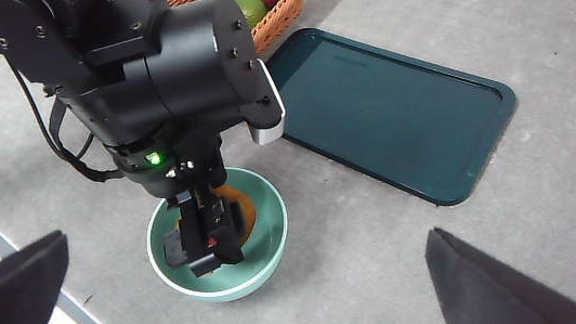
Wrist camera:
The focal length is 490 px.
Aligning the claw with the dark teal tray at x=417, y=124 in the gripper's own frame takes 0.175 metres to the right and 0.106 metres down.
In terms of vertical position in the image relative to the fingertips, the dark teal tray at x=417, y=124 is further up.
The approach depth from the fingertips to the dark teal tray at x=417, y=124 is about 0.365 metres.
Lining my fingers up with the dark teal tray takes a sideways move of 0.175 metres to the right.
